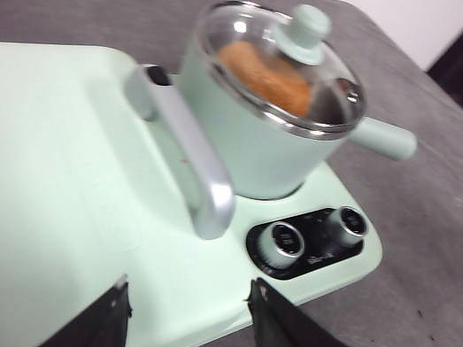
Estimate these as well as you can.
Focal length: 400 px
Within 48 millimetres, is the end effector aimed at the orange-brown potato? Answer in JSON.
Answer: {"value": false}
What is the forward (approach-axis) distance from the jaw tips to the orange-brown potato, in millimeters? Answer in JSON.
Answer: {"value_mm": 242}
